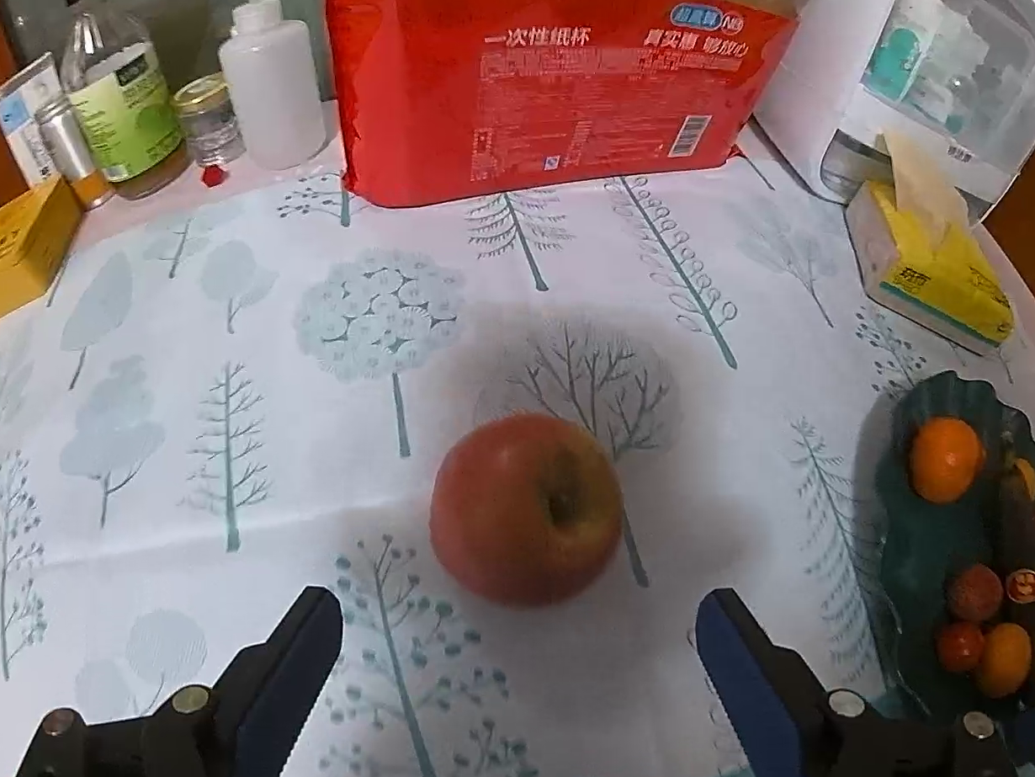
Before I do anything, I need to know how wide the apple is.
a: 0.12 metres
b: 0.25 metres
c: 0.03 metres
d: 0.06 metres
d
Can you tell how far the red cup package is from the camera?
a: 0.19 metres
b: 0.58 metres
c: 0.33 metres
a
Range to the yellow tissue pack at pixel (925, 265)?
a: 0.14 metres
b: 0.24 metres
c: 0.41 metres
b
